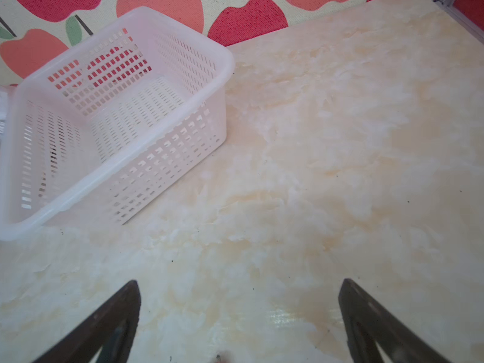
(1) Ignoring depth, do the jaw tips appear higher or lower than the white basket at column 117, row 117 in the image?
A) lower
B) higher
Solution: A
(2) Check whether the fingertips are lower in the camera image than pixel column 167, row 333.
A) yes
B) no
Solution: B
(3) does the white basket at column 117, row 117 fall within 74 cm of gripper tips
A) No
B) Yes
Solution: B
